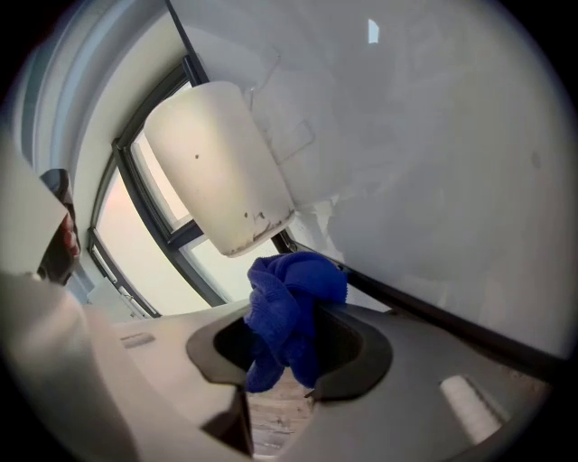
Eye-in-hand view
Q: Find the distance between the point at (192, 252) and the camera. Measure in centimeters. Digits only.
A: 83.1
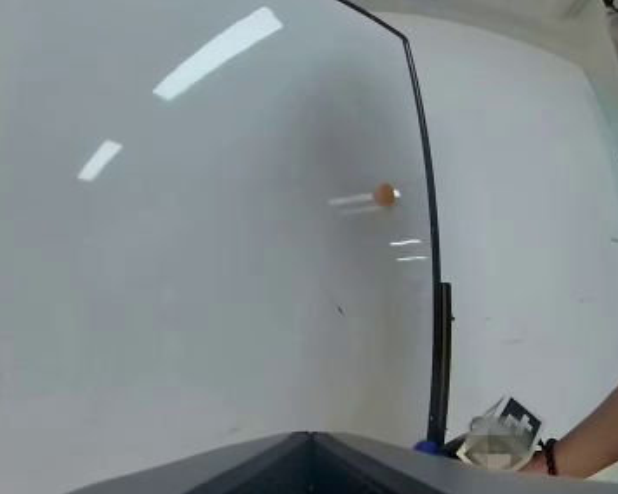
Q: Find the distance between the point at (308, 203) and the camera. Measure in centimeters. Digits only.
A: 31.3
